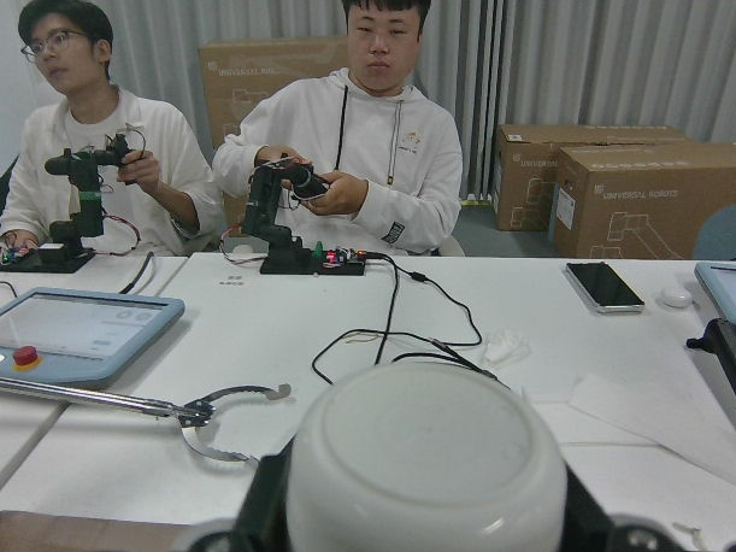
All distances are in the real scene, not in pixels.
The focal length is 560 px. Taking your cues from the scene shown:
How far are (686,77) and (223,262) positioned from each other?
2.931 metres

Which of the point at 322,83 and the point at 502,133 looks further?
the point at 502,133

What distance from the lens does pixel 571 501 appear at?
0.124 meters

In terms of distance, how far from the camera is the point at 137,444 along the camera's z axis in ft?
2.212

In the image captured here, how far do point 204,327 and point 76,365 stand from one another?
196 mm

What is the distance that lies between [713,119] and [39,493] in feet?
11.557

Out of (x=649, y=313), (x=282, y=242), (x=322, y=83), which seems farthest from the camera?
(x=322, y=83)

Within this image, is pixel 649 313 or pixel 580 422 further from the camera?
pixel 649 313

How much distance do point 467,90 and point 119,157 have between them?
2.341 m

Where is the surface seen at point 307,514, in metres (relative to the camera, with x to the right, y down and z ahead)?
(-0.011, 0.045, 0.106)

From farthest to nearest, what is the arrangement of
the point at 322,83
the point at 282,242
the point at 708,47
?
1. the point at 708,47
2. the point at 322,83
3. the point at 282,242

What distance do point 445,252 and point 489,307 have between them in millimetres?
462

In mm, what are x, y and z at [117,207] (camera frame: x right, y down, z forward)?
(-612, -166, 1369)

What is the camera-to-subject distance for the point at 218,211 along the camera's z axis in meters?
1.527

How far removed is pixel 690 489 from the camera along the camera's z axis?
59.8 cm

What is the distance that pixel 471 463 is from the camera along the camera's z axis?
0.108 m

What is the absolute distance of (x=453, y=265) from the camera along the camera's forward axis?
1075 mm

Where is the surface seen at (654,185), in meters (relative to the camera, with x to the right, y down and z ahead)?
(1.231, -0.391, 2.403)

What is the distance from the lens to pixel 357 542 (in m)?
0.099

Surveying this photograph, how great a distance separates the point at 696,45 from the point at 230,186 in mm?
2730

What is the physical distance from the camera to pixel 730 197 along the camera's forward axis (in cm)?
244.2

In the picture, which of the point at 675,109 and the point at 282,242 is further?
the point at 675,109

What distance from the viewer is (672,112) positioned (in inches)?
121.18
